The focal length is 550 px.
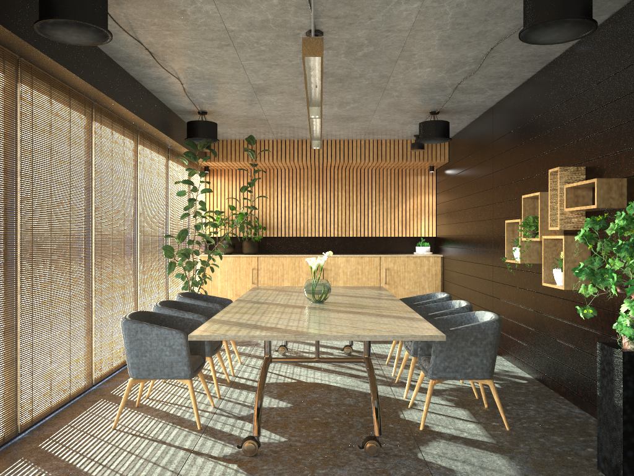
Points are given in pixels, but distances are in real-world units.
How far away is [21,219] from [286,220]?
7.37 metres

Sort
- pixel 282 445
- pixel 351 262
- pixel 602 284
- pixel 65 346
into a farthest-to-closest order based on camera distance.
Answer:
1. pixel 351 262
2. pixel 65 346
3. pixel 282 445
4. pixel 602 284

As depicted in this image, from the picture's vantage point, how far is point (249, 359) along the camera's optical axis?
728cm

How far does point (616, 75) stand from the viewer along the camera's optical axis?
4.55 m

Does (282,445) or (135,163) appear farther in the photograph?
(135,163)

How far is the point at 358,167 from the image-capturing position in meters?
11.4

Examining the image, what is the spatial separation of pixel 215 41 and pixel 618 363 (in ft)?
14.2

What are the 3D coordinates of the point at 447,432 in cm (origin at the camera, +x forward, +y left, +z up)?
(454, -108, -161)

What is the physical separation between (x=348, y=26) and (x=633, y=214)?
112 inches

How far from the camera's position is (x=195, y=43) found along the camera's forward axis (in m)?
5.30

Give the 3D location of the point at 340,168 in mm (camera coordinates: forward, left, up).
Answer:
(11516, -500, 1448)

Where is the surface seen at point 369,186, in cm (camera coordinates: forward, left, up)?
(1162, -112, 109)

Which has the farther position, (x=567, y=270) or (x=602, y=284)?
(x=567, y=270)

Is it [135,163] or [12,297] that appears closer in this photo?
[12,297]

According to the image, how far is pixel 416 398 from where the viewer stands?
5.53m

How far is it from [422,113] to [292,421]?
5.26 m

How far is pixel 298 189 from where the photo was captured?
11629 millimetres

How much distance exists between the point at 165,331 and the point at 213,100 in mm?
3935

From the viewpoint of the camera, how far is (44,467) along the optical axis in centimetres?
386

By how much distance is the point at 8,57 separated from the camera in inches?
169

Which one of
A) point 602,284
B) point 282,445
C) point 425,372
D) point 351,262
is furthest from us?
point 351,262

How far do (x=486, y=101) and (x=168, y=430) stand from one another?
229 inches

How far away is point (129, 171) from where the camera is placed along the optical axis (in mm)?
7000
